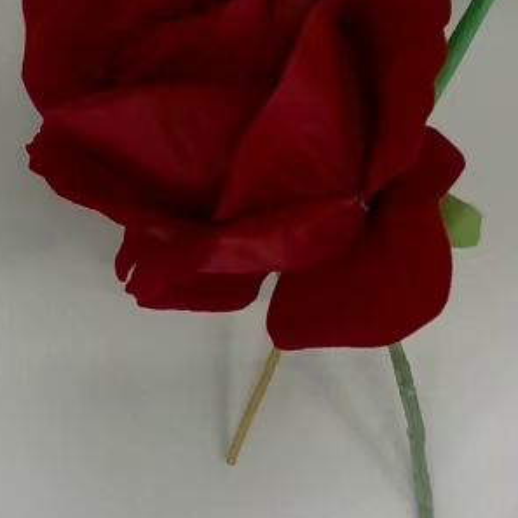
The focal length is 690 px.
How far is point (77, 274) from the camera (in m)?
0.182
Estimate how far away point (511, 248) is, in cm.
23.5
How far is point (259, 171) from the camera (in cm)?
10.7
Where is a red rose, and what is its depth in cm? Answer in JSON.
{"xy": [243, 91], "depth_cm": 10.5}
